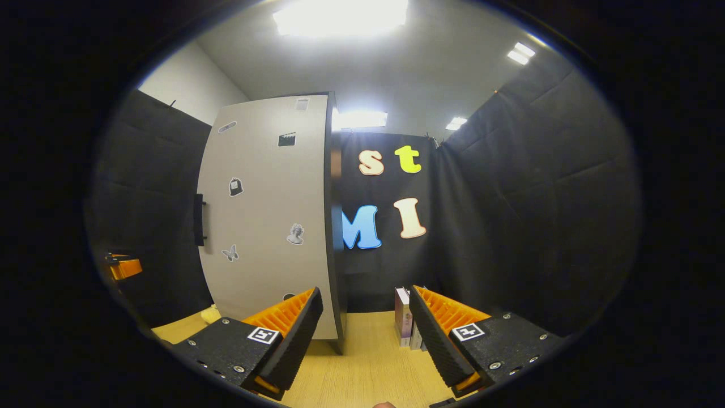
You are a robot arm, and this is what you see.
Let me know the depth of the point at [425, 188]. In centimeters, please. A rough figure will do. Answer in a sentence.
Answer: The camera is separated from the point at [425, 188] by 114 centimeters.
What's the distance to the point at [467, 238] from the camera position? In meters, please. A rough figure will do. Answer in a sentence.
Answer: The camera is separated from the point at [467, 238] by 0.84 meters.
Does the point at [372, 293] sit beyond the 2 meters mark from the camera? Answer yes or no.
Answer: no
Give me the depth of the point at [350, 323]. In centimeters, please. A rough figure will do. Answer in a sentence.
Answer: In this image, the depth of the point at [350, 323] is roughly 63 centimeters.
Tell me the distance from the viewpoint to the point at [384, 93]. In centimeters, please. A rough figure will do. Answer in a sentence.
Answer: Seen from the camera, the point at [384, 93] lies at a depth of 187 centimeters.
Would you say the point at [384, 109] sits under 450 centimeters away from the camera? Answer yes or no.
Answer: yes
